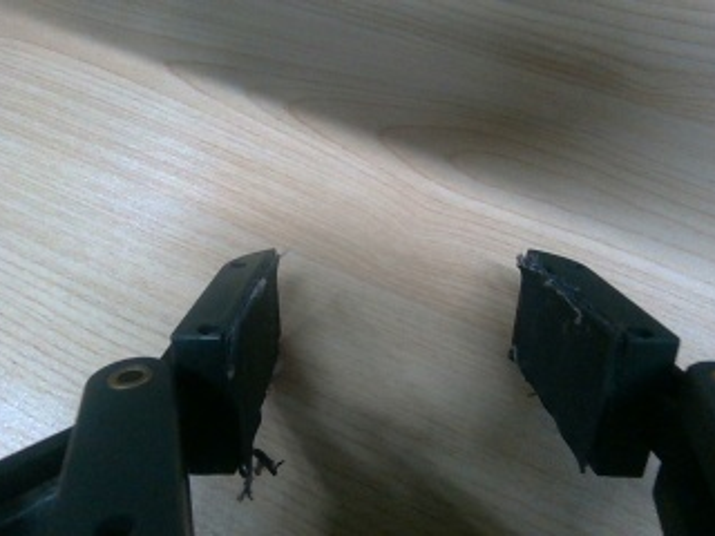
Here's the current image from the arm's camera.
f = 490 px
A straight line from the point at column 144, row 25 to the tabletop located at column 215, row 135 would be 0.068 m long.
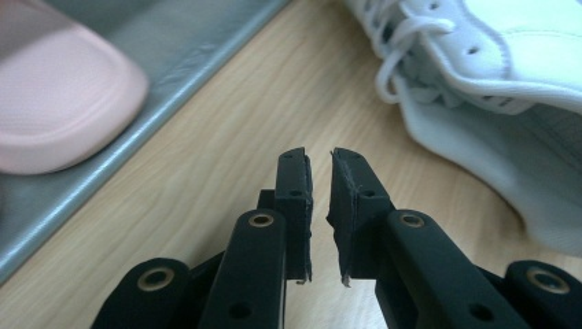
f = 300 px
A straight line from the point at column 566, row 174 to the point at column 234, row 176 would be 0.194 m long.
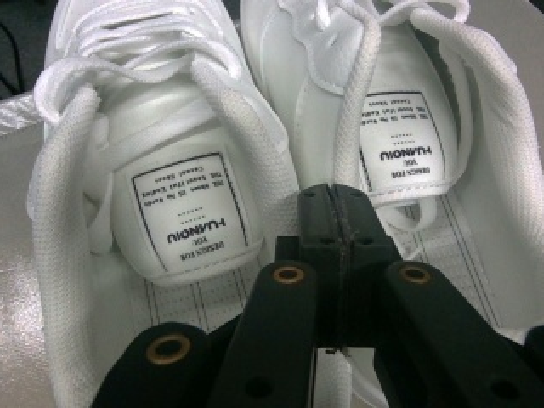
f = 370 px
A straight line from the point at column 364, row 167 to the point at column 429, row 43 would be 0.063 m long.
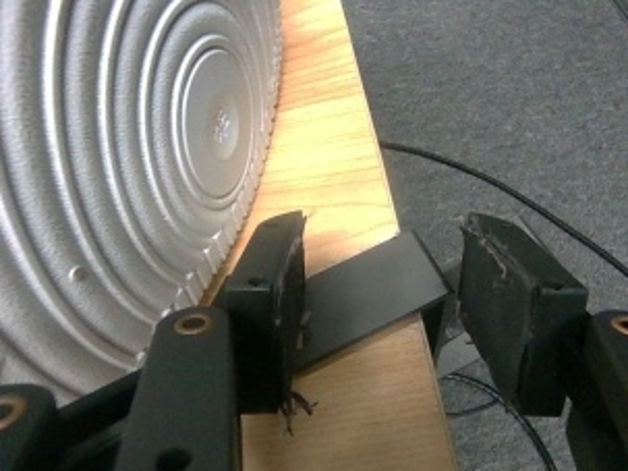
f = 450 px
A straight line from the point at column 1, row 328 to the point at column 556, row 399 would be 0.088 m long.
